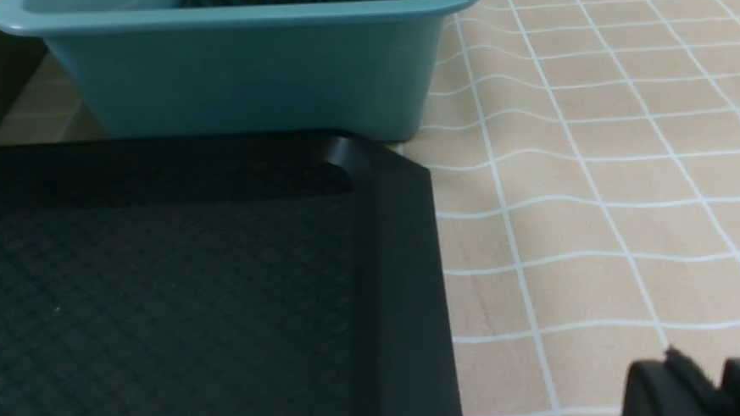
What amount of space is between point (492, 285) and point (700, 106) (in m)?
0.18

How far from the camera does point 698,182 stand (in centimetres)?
35.6

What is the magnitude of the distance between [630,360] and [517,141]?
0.485 feet

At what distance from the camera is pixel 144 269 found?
342 mm

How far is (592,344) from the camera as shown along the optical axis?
28.8 cm

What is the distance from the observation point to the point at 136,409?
0.929 ft

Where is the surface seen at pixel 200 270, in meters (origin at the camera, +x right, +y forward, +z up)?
(-0.073, 0.338, -0.027)

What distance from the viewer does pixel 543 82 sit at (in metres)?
0.44

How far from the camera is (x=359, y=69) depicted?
1.222ft

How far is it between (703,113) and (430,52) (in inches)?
5.97

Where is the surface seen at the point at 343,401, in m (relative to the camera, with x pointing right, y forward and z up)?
(-0.009, 0.278, -0.070)

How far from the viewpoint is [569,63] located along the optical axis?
45.0cm

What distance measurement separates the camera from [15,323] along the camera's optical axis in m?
0.32

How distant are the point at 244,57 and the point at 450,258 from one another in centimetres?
13.7

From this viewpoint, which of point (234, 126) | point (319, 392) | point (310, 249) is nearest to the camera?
point (319, 392)

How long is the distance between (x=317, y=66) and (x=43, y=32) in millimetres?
120

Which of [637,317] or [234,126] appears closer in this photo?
[637,317]

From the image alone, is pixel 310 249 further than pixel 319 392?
Yes

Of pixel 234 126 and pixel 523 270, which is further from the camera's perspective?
pixel 234 126

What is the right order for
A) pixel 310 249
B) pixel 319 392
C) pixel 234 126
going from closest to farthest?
pixel 319 392 < pixel 310 249 < pixel 234 126

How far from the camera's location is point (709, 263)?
0.32 meters

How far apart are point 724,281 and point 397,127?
17.9 cm

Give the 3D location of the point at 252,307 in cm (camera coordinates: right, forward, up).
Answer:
(-4.8, 31.9, -4.1)
